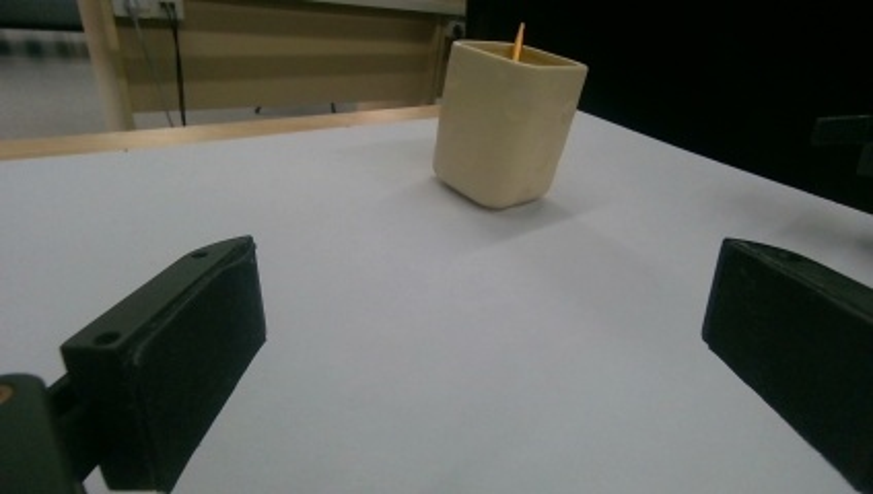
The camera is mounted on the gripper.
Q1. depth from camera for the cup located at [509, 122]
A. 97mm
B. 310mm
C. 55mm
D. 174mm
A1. B. 310mm

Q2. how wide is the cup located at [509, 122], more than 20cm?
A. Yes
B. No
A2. B. No

